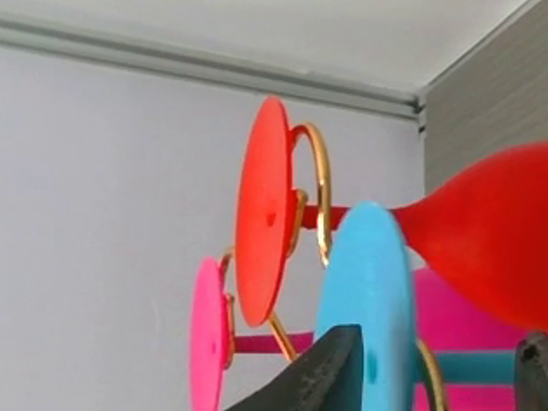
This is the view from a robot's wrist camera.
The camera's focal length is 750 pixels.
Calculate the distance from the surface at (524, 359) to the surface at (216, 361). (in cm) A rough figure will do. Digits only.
21
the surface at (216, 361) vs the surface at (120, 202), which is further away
surface at (120, 202)
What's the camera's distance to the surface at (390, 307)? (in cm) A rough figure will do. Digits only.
15
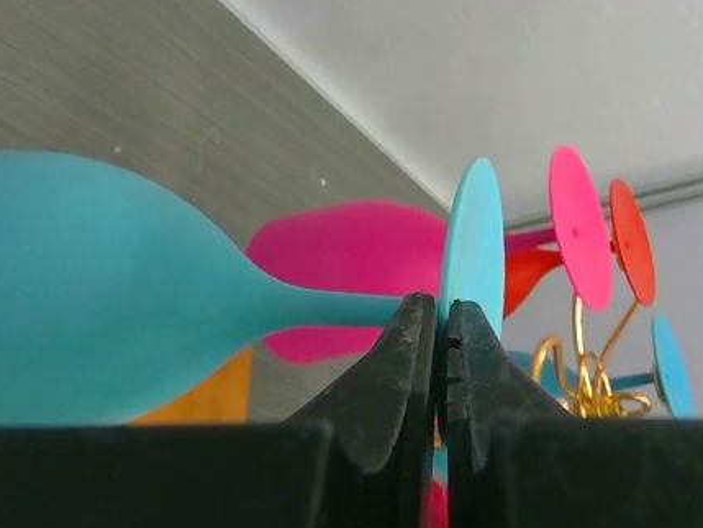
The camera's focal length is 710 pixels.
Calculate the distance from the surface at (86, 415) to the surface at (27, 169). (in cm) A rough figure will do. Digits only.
5
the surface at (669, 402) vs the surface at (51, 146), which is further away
surface at (51, 146)
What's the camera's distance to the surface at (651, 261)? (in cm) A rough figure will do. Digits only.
40
